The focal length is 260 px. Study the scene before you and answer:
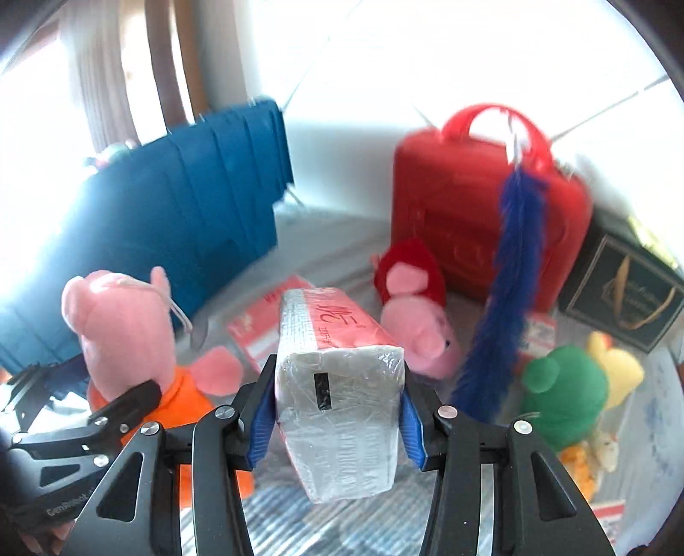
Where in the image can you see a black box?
(624, 291)

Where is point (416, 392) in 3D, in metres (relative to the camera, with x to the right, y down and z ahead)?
(0.028, 0.036, 0.087)

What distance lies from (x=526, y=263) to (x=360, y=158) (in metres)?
0.423

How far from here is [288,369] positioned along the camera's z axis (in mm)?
86

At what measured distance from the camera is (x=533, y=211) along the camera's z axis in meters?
0.208

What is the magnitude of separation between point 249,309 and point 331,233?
1.037 ft

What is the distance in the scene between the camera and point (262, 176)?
0.394 metres

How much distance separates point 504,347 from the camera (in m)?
0.224

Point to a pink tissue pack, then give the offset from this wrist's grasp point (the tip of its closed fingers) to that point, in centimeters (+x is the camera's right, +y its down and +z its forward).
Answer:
[338, 385], offset (-0.1, -0.4, -4.2)

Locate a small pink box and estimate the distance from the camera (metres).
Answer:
(537, 338), 0.259 metres

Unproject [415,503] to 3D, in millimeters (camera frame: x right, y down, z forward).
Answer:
(80, 217, 196)

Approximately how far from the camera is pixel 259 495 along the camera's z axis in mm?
214

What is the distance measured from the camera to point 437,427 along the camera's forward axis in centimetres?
7.0

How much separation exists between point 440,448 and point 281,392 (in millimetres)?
56

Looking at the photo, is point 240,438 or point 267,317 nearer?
point 240,438

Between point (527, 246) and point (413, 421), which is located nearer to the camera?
point (413, 421)

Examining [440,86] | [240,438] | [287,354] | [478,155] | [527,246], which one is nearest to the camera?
[240,438]

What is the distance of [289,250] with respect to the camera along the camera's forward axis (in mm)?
529

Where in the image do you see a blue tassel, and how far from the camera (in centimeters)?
(509,274), 22.3 centimeters

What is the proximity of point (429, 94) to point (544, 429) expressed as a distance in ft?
1.707

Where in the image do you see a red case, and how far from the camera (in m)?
(483, 214), 0.278 m

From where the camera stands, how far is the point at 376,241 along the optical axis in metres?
0.521
